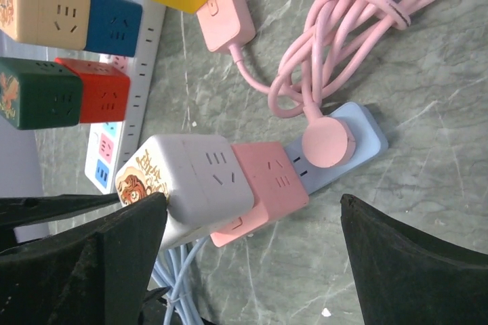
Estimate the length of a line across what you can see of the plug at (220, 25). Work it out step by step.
True span ≈ 4.8 cm
Opposite edges: (202, 31), (250, 16)
Span in pixels = √((250 - 202)² + (31 - 16)²) = 50 px
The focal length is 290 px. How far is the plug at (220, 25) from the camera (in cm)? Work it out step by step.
Distance = focal length × true span / span in pixels = 290 × 4.8 / 50 = 27.8 cm
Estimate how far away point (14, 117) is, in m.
0.275
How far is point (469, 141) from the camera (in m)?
0.197
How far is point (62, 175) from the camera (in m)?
0.588
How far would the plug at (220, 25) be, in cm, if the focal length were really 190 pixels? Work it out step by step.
Distance = focal length × true span / span in pixels = 190 × 4.8 / 50 = 18.2 cm
